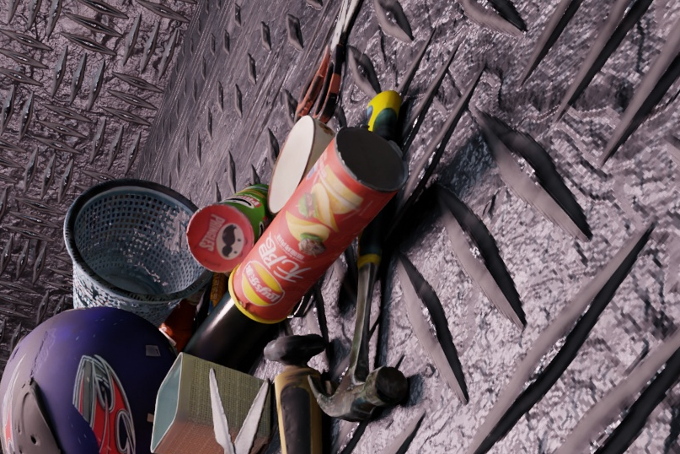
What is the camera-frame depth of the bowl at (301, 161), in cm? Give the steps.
Edge pixels: (327, 126), (269, 208)
True size across the view ≈ 11.1 cm
Size in the image = √((327 - 269)² + (208 - 126)²) = 100 px
Focal length ≈ 770 px
Depth = focal length × true size / size in the image = 770 × 11.1 / 100 = 85.5 cm
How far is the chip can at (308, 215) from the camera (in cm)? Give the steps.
Edge pixels: (388, 140), (240, 307)
True size across the view ≈ 20.0 cm
Size in the image = √((388 - 240)² + (307 - 140)²) = 223 px
Depth = focal length × true size / size in the image = 770 × 20.0 / 223 = 69.1 cm
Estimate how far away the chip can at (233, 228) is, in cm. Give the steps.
Edge pixels: (190, 251), (270, 213)
True size across the view ≈ 10.3 cm
Size in the image = √((270 - 190)² + (251 - 213)²) = 89 px
Depth = focal length × true size / size in the image = 770 × 10.3 / 89 = 89.1 cm
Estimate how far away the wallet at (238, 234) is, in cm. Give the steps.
Edge pixels: (265, 185), (213, 271)
True size across the view ≈ 14.9 cm
Size in the image = √((265 - 213)² + (271 - 185)²) = 100 px
Depth = focal length × true size / size in the image = 770 × 14.9 / 100 = 114.7 cm
